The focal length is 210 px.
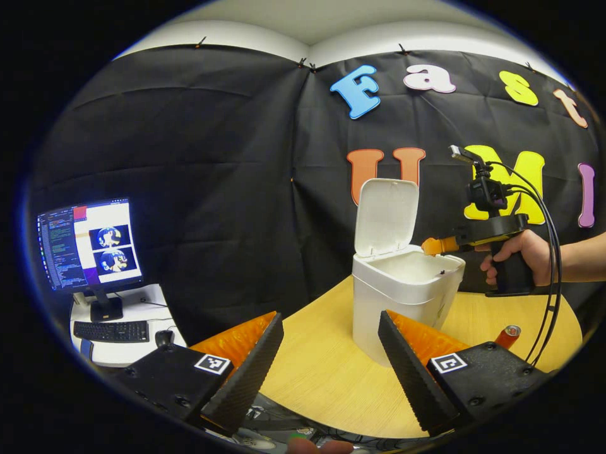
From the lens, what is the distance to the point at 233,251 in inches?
31.39

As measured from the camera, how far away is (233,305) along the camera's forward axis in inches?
32.05

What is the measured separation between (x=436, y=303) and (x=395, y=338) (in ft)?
0.910

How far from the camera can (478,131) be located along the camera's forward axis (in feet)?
1.406

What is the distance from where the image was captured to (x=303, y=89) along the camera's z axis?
82.6 centimetres

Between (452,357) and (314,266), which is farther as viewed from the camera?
(314,266)

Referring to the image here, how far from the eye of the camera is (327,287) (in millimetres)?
939

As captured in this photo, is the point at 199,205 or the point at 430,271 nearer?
the point at 430,271

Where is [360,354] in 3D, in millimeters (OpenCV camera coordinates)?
(126, 359, 390)

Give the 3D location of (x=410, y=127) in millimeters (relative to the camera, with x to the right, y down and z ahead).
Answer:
(386, -437, 598)

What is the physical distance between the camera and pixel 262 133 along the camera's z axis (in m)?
0.779

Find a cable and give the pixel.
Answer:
(558,271)

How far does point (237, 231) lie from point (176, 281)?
0.355m

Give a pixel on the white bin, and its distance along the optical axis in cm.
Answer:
(403, 302), 27.8 cm

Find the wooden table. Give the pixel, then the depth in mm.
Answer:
(317,372), 343 mm

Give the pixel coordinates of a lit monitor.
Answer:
(90, 243)

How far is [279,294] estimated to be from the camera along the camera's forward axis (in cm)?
92.5

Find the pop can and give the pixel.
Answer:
(508, 334)

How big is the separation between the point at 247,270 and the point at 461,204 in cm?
88.8

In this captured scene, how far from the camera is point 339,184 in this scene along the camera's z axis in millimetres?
807

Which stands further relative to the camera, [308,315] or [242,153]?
[242,153]

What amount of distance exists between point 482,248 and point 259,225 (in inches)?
30.57
